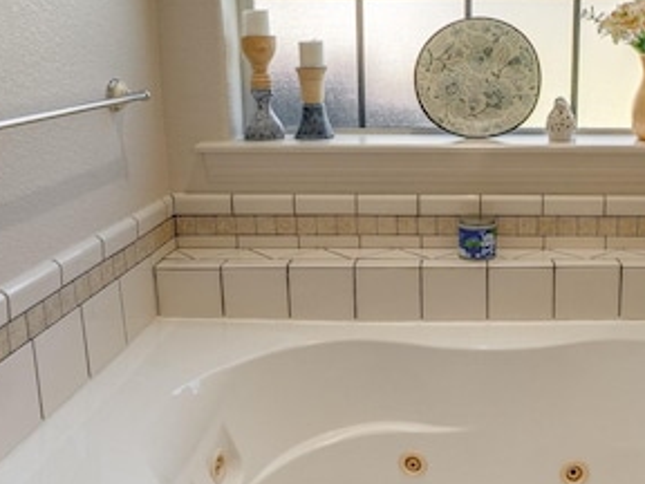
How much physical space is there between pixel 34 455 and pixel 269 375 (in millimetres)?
501

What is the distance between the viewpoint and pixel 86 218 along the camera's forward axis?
1.42 metres

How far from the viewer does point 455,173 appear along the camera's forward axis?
5.36 feet

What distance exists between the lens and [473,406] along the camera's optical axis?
5.14 ft

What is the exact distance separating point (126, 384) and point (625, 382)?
40.5 inches

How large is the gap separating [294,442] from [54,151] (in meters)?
0.78

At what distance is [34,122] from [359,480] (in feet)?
3.28

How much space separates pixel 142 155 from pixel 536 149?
2.89ft

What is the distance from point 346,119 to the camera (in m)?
1.86

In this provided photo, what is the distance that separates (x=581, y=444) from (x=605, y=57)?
0.95m

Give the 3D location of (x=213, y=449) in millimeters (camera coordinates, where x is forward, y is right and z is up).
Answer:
(1482, -193, -396)

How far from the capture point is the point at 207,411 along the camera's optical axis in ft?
4.85

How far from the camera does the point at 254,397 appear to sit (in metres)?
1.59

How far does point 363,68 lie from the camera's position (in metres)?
1.81

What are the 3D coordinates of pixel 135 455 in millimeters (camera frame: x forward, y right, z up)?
(1238, -280, -333)

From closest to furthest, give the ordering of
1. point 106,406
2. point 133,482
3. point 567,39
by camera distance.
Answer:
point 133,482 → point 106,406 → point 567,39

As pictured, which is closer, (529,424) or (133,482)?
(133,482)

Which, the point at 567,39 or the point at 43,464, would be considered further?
the point at 567,39

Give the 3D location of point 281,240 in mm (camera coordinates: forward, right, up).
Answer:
(1759, -87, 8)

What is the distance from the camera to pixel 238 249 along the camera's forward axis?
1.78m

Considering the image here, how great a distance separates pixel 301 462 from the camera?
161 cm

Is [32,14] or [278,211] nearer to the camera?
[32,14]

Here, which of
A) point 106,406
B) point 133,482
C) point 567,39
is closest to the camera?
point 133,482
